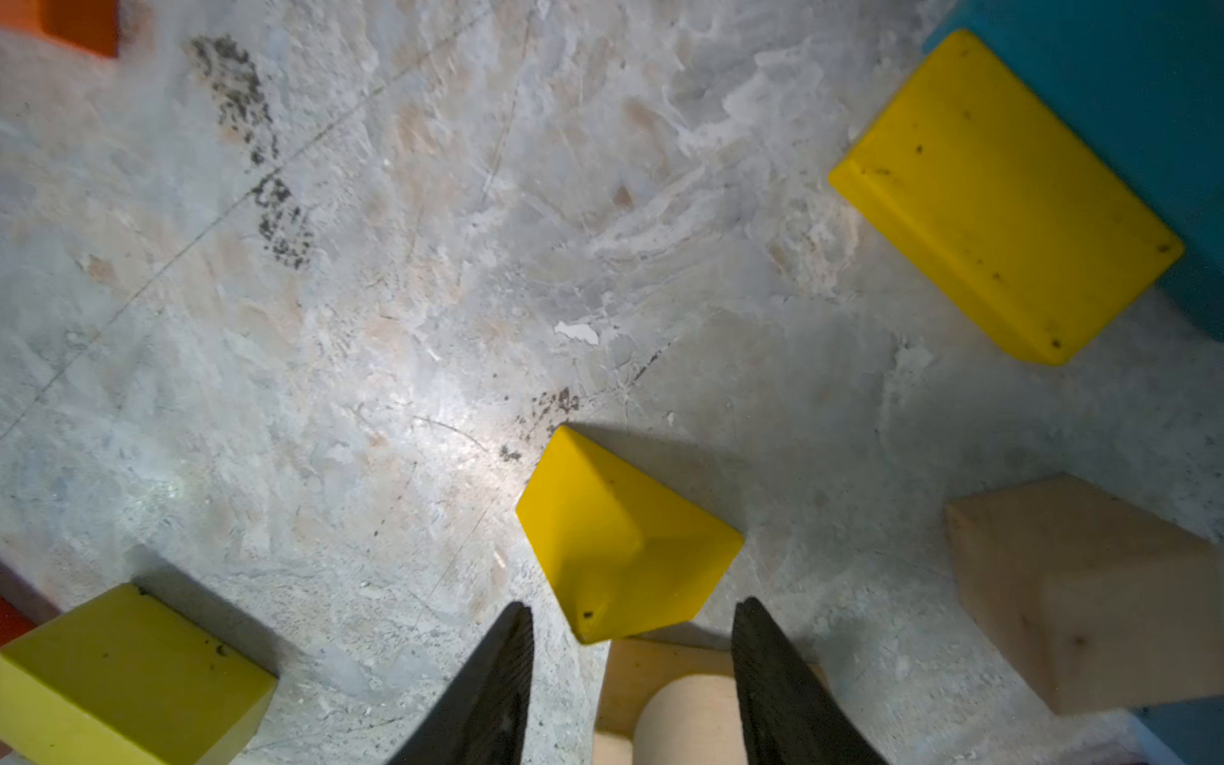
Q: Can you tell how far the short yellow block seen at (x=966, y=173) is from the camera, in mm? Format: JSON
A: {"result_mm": 85}
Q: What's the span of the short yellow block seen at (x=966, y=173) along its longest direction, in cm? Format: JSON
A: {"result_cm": 6.0}
